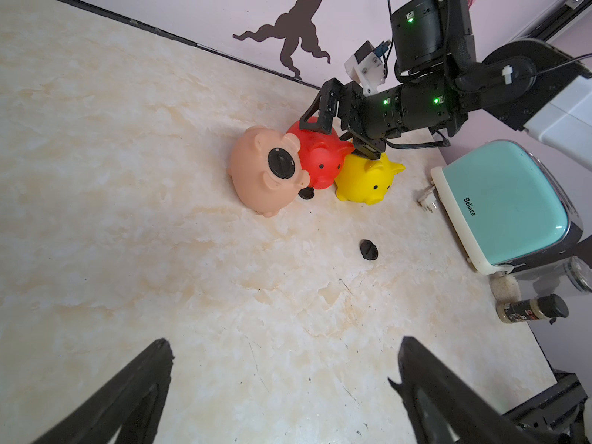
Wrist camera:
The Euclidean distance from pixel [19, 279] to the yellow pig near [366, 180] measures 18.4 inches.
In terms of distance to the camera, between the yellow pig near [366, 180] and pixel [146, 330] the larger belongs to the yellow pig near [366, 180].
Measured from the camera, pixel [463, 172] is 25.2 inches away.
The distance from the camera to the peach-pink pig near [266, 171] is 12.6 inches.
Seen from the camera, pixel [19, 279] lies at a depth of 9.3 inches.
